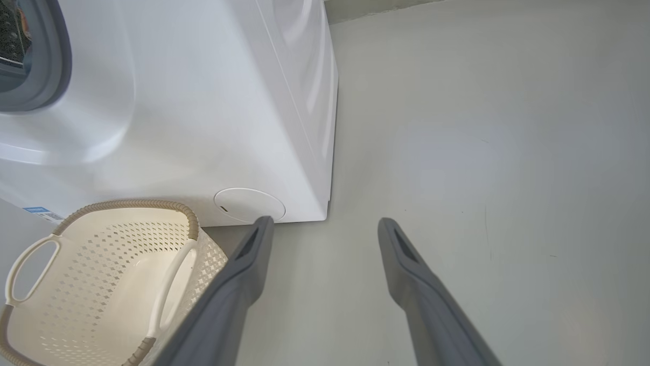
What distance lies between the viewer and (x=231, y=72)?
20.8 cm

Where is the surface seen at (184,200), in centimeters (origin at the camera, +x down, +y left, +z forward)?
(2.7, 20.9, 38.8)

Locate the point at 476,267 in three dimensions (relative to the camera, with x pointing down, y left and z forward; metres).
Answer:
(0.110, -0.197, 0.347)

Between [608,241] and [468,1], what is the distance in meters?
0.668

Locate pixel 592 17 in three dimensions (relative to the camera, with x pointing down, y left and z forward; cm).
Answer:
(-36.1, -58.3, 55.2)

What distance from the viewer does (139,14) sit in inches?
6.84

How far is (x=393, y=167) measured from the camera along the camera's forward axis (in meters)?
0.462

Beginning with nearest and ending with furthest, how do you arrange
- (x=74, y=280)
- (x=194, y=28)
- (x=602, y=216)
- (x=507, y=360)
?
(x=194, y=28)
(x=507, y=360)
(x=602, y=216)
(x=74, y=280)

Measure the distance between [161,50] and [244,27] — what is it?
67 mm

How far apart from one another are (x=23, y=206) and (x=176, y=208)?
366 mm

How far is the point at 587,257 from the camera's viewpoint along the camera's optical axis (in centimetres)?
32.0

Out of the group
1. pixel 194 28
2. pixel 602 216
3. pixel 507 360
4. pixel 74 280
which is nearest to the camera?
pixel 194 28

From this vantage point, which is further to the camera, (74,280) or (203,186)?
(74,280)

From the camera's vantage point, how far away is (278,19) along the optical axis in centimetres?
25.8

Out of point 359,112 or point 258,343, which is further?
point 359,112

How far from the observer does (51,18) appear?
0.195 meters

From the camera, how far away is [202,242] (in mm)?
339

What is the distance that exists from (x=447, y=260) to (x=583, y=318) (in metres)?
0.151

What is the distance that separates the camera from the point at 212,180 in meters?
0.337

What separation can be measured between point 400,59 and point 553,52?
30.1 centimetres

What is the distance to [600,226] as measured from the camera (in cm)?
33.5

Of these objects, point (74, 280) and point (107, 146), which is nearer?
point (107, 146)

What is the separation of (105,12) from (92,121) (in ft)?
0.505
